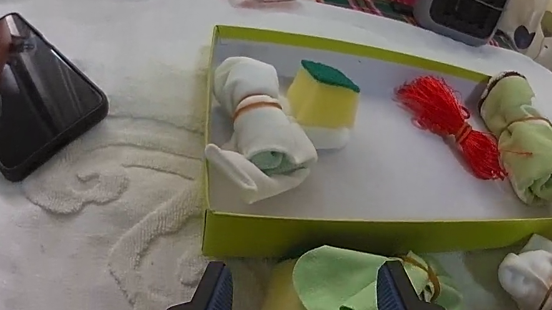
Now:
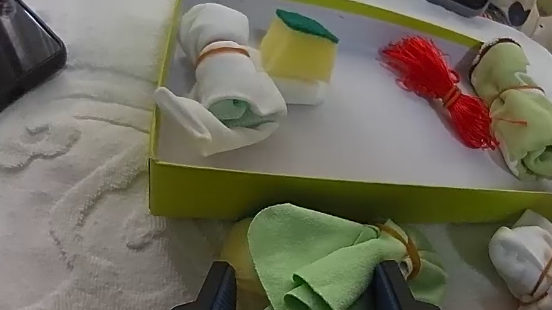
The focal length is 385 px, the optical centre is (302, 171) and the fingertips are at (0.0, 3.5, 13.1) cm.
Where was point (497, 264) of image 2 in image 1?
[506, 287]
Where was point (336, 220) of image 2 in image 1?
[366, 256]
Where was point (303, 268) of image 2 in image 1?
[348, 299]
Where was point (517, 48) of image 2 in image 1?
[523, 80]
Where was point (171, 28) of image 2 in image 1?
[207, 81]
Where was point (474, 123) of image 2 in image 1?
[484, 157]
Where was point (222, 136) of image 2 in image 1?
[265, 185]
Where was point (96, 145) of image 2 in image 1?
[145, 192]
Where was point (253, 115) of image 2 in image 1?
[289, 163]
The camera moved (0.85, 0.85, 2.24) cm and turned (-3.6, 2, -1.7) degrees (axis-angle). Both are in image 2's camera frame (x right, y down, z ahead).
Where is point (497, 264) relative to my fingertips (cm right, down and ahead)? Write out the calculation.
Same point in image 1: (506, 287)
Lens distortion: too large to triangulate
Depth by eye ≈ 16.4 cm
Right of the camera ≈ 9.3 cm
Down from the camera ≈ 4.4 cm
Offset = (right, down, depth) - fingertips = (9.3, 4.4, 16.4) - (0.0, 3.5, 13.1) = (9.3, 0.9, 3.3) cm
Between the fingers? no
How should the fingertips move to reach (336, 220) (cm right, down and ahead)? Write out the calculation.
Same point in image 1: (366, 256)
Lens distortion: too large to triangulate
Depth by eye ≈ 13.0 cm
Right of the camera = (x - centre x) · depth / focal length = (336 - 302) · 13.0 / 385 = 1.1 cm
Down from the camera = (y - centre y) · depth / focal length = (220 - 171) · 13.0 / 385 = 1.7 cm
Offset = (right, down, depth) - fingertips = (1.1, 1.7, 13.0) - (0.0, 3.5, 13.1) = (1.1, -1.8, -0.1) cm
Between the fingers? maybe
